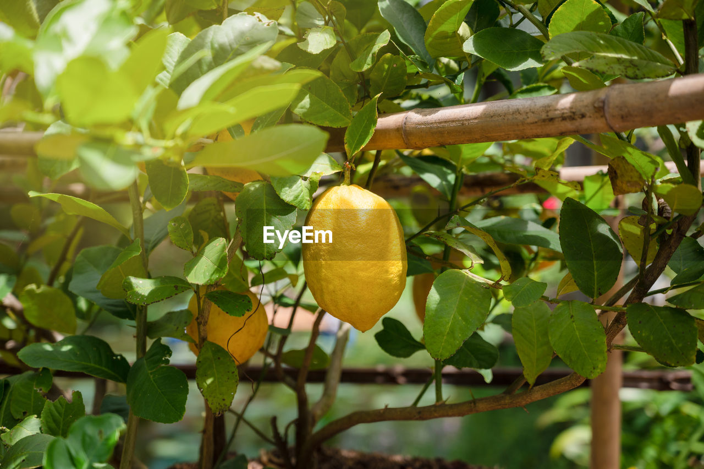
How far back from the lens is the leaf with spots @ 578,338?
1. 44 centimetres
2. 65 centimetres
1. 44 centimetres
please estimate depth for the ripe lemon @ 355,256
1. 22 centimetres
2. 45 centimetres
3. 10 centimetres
2. 45 centimetres
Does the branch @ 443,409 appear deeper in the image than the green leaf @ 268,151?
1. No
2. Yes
2. Yes
